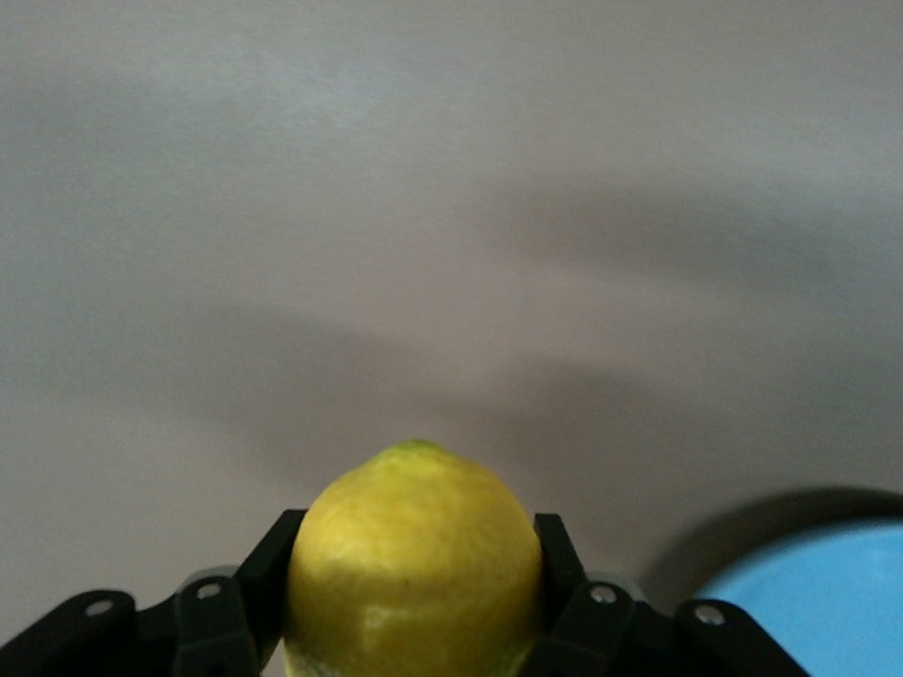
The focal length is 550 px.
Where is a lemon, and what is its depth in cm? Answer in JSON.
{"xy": [415, 570], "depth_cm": 11.2}
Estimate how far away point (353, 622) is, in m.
0.110
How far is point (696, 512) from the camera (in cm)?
24.3
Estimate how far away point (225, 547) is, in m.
0.276
